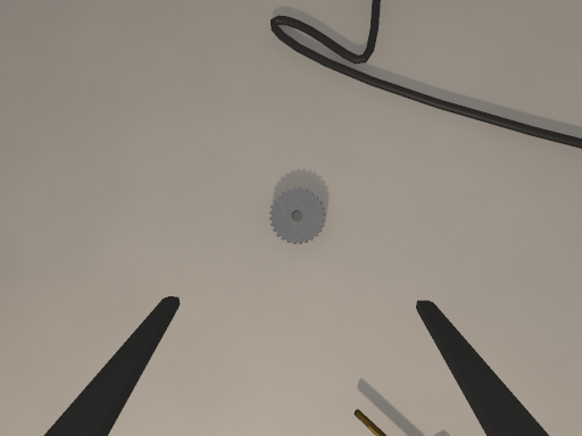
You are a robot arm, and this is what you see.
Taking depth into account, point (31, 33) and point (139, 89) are 107 mm apart.
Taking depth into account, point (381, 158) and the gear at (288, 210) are 70 mm apart.
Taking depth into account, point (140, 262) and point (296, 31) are 197 mm apart.
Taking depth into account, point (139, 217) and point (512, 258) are 248 mm apart.
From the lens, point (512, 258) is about 191 mm away.
